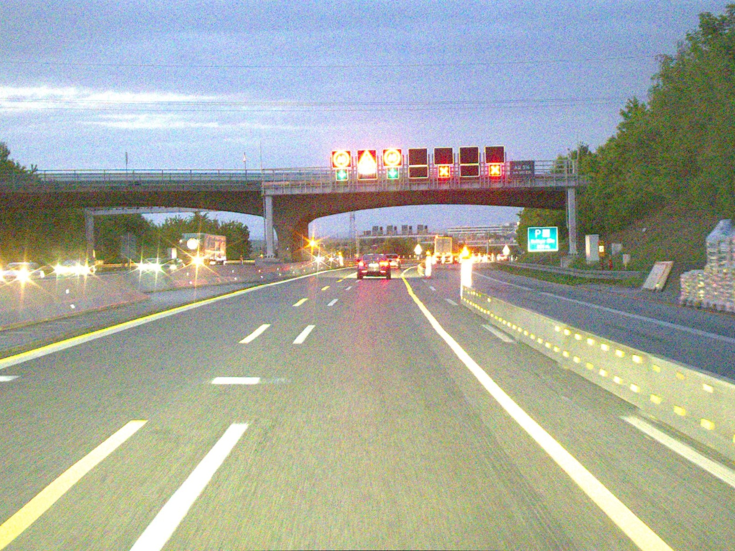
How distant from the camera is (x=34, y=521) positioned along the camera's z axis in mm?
8886

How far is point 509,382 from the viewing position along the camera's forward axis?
59.4ft

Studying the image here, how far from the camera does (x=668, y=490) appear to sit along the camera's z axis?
10.0 m

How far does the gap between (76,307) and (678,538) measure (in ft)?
86.3

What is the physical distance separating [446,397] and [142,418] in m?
3.60

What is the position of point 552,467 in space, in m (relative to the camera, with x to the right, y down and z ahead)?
(1.31, 1.34, 11.09)

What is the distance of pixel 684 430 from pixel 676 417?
0.49 m

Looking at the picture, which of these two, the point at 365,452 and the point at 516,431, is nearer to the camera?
the point at 365,452

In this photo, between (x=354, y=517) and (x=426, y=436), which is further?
(x=426, y=436)

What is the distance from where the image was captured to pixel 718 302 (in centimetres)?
3955

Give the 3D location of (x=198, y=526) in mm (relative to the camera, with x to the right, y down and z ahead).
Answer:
(-928, 1371, 8647)

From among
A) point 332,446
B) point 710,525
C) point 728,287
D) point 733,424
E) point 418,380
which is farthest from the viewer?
point 728,287

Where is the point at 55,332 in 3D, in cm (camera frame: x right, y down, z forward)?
(-542, 98, 2732)

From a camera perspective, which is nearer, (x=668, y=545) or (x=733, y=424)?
(x=668, y=545)

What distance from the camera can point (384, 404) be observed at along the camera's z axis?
15.6 metres

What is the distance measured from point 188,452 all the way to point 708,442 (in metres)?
3.98

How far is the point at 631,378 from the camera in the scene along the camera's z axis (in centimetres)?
1582

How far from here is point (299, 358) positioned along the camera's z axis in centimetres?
2222

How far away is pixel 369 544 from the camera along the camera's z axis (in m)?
8.18

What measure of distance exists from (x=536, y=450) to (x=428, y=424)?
202cm

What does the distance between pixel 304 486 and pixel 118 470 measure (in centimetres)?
151

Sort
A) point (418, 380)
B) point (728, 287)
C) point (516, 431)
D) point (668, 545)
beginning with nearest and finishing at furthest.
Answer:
point (668, 545) → point (516, 431) → point (418, 380) → point (728, 287)

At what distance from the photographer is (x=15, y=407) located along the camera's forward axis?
598 inches
